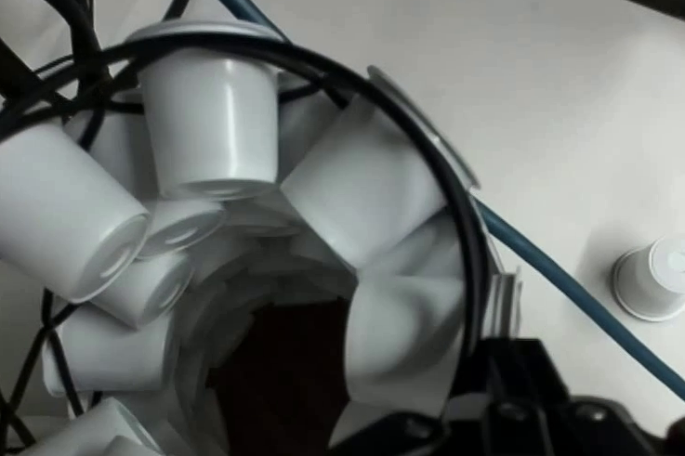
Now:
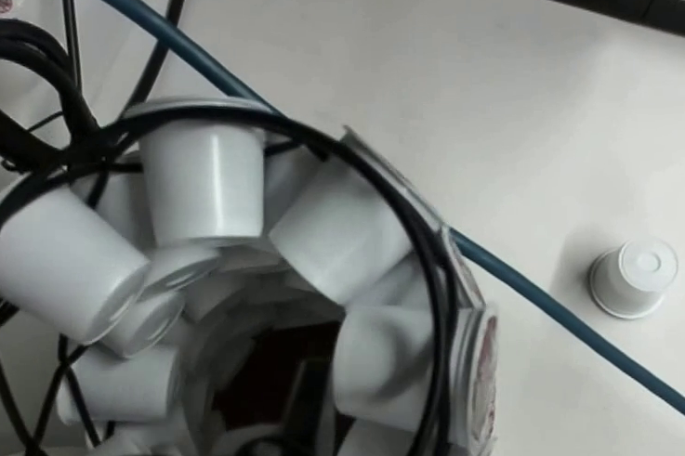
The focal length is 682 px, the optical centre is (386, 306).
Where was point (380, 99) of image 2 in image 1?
[405, 75]
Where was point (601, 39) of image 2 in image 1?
[638, 30]
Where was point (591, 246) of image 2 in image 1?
[616, 243]
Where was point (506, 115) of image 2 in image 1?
[535, 101]
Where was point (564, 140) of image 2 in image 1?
[594, 131]
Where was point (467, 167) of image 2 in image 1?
[492, 152]
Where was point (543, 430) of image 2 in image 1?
hidden
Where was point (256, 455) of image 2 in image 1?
on the gripper
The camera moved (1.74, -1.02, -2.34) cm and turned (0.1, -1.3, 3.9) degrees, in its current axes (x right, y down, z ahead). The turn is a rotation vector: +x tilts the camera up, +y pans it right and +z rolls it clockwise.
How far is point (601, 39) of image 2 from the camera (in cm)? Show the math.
Same point in image 1: (638, 30)
Lens distortion: small
Corrected for the turn = (638, 30) rotated by (-0.1, 1.3, -3.9) degrees = (636, 12)
Parallax in x = 636 − 601 = 35 px
Pixels from centre = 636 − 386 = 250 px
Depth = (focal length × move right − pixels from centre × move ahead) ÷ parallax = (682 × 1.74 − 250 × (-2.34)) ÷ 35 = (1186.68 − (-585)) ÷ 35 = 1771.68 ÷ 35 = 50.6 cm
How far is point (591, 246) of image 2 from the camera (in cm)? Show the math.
Same point in image 1: (616, 243)
Lens distortion: small
Corrected for the turn = (616, 243) rotated by (-0.1, 1.3, -3.9) degrees = (628, 228)
Parallax in x = 628 − 591 = 37 px
Pixels from centre = 628 − 386 = 242 px
Depth = (focal length × move right − pixels from centre × move ahead) ÷ parallax = (682 × 1.74 − 242 × (-2.34)) ÷ 37 = (1186.68 − (-566.28)) ÷ 37 = 1752.96 ÷ 37 = 47.4 cm
